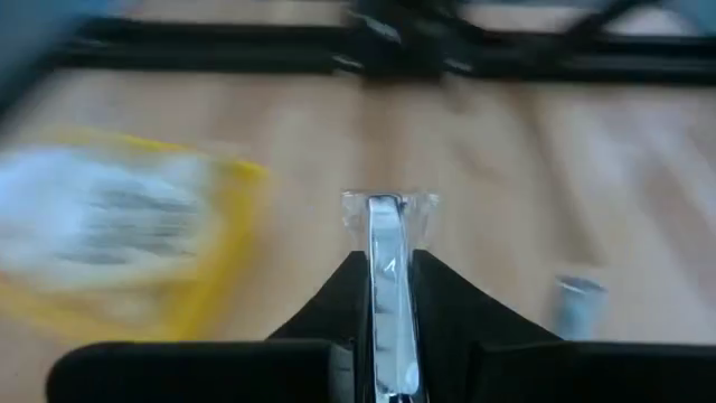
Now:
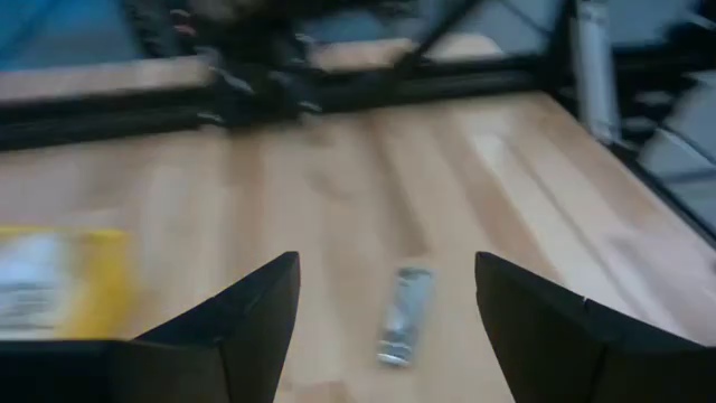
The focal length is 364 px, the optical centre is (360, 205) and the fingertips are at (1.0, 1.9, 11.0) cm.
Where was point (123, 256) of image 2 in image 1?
[258, 193]
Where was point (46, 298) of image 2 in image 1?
[185, 223]
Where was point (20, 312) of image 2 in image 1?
[161, 233]
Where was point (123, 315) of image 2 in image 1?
[250, 254]
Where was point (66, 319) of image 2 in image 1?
[201, 250]
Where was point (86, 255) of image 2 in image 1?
[226, 185]
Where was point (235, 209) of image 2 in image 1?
[365, 165]
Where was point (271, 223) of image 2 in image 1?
[404, 188]
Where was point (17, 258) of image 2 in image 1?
[162, 175]
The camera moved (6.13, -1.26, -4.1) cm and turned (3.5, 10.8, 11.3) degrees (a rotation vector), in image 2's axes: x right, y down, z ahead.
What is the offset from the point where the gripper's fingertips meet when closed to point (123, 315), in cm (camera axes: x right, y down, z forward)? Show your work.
Match in image 1: (250, 254)
Lens distortion: small
Corrected for the turn = (250, 254) rotated by (-3.5, -10.8, -11.3) degrees = (184, 311)
Parallax in x = 184 − 123 = 61 px
Pixels from centre = 184 − 360 = -176 px
Depth = (focal length × move right − pixels from centre × move ahead) ÷ parallax = (364 × 6.13 − (-176) × (-4.1)) ÷ 61 = (2231.32 − 721.6) ÷ 61 = 1509.72 ÷ 61 = 24.7 cm
Right of the camera ≈ -16.3 cm
Down from the camera ≈ 7.6 cm
Offset = (right, down, depth) − fingertips = (-16.3, 7.6, 24.7) − (1.0, 1.9, 11.0) = (-17.3, 5.7, 13.7) cm
Would closing now pinch that exact spot? no
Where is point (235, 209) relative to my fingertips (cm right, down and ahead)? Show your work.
Match in image 1: (365, 165)
Lens distortion: small
Corrected for the turn = (365, 165) rotated by (-3.5, -10.8, -11.3) degrees = (290, 193)
Parallax in x = 290 − 235 = 55 px
Pixels from centre = 290 − 360 = -70 px
Depth = (focal length × move right − pixels from centre × move ahead) ÷ parallax = (364 × 6.13 − (-70) × (-4.1)) ÷ 55 = (2231.32 − 287) ÷ 55 = 1944.32 ÷ 55 = 35.4 cm
Right of the camera = (x − centre x) × depth ÷ focal length = (235 − 360) × 35.4 ÷ 364 = -12.2 cm
Down from the camera = (y − centre y) × depth ÷ focal length = (209 − 205) × 35.4 ÷ 364 = 0.4 cm
Offset = (right, down, depth) − fingertips = (-12.2, 0.4, 35.4) − (1.0, 1.9, 11.0) = (-13.2, -1.5, 24.4) cm
Would closing now pinch that exact spot? no
